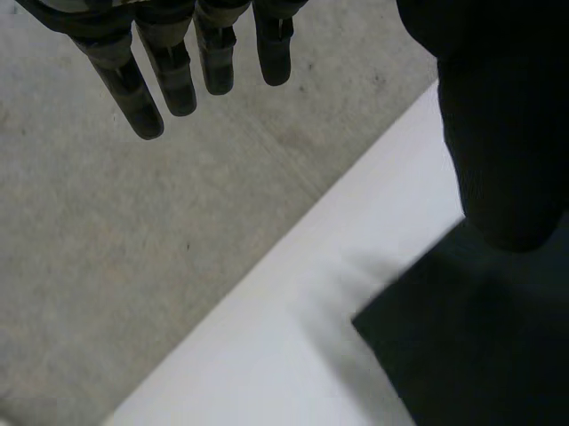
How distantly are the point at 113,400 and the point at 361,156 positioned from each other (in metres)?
0.56

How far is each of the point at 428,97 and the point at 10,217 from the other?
0.67 meters

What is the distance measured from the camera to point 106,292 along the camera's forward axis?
528 millimetres

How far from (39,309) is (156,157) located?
282 millimetres

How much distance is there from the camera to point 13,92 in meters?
0.47

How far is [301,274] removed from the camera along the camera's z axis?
16.43 inches

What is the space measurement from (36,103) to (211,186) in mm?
265

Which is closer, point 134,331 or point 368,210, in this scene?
point 368,210

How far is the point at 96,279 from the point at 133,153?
19.7 centimetres

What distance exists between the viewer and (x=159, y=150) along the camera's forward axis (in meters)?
0.53

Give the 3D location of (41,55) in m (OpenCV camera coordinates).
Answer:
(-0.337, -0.222, 0.477)

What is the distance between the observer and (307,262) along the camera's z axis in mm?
434

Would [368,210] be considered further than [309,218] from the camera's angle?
No

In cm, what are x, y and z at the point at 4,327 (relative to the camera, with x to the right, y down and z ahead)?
(-40.7, 16.3, 50.1)

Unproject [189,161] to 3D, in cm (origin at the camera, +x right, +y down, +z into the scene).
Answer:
(-14.7, -8.5, 53.8)

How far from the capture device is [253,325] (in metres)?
0.41

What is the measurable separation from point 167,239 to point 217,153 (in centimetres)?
15.5

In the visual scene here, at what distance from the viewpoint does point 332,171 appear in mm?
593

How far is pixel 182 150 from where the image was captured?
53.4cm

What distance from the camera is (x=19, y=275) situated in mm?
499
